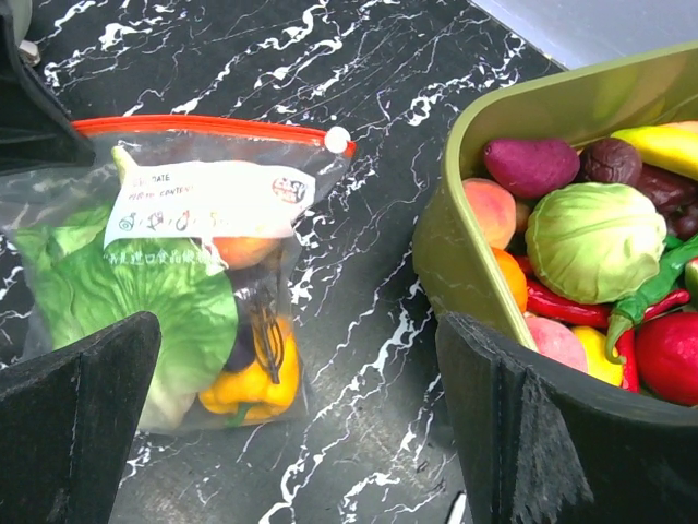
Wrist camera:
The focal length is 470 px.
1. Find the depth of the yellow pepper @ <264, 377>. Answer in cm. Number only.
34
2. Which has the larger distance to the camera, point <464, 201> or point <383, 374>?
point <383, 374>
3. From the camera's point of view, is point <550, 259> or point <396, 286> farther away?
point <396, 286>
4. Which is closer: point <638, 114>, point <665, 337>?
point <665, 337>
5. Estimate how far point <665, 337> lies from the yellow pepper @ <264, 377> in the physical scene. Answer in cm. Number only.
32
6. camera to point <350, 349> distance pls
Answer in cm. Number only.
43
